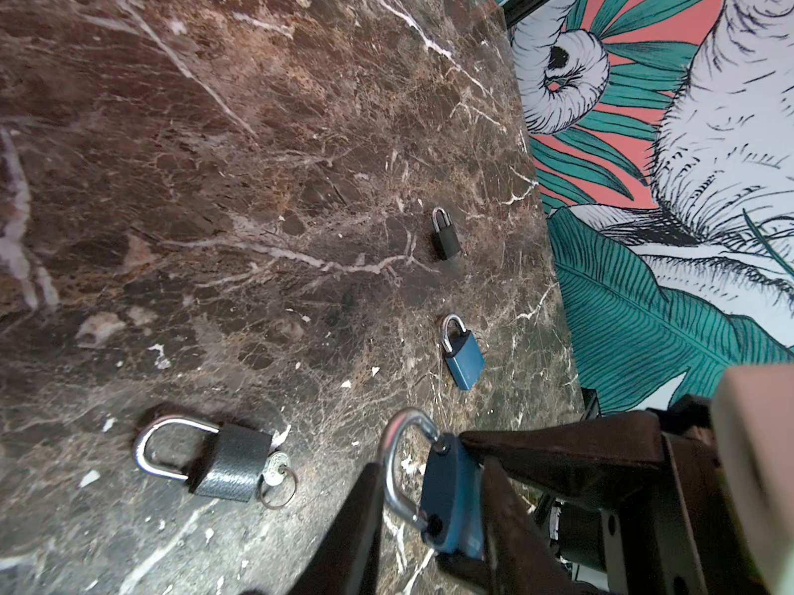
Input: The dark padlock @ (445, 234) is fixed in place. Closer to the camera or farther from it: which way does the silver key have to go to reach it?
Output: Farther
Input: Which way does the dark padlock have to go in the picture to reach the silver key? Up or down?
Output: Down
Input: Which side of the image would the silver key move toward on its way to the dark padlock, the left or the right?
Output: Right
